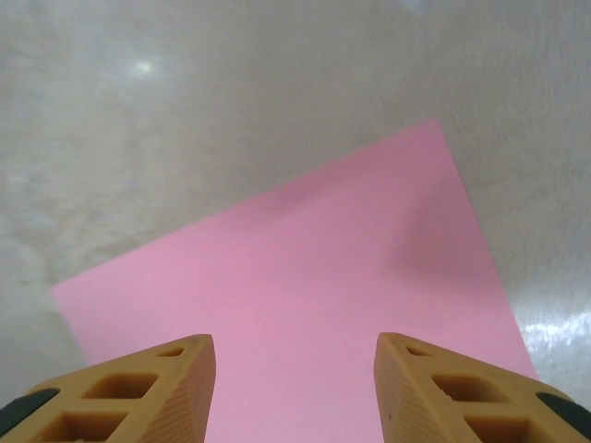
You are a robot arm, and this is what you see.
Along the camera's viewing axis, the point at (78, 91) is 0.140 m out.
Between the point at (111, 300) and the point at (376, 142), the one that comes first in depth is the point at (376, 142).
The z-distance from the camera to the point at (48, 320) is 0.192 m.
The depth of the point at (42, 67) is 0.144 m.
